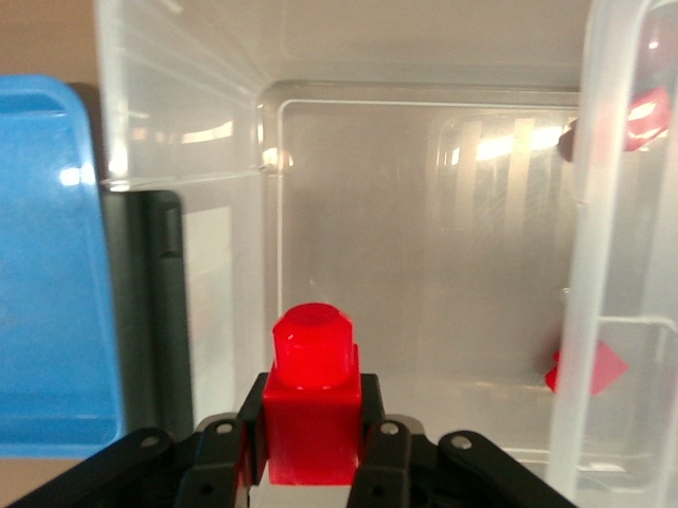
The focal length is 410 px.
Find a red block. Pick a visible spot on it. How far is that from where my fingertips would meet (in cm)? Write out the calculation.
Where the fingertips would meet: at (316, 413), depth ~ 16.4 cm
Red block: at (310, 396), depth ~ 12.5 cm
Ahead = object depth - fingertip depth = 12.5 - 16.4 = -3.9 cm
Right of the fingertips ~ 0.1 cm
Down from the fingertips ~ -2.0 cm
Straight-line distance = sqrt(ahead**2 + right**2 + down**2) = sqrt((-3.9)**2 + 0.1**2 + (-2.0)**2) = 4.4 cm
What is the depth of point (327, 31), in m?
0.227
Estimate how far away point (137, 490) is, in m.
0.102
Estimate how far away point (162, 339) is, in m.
0.192
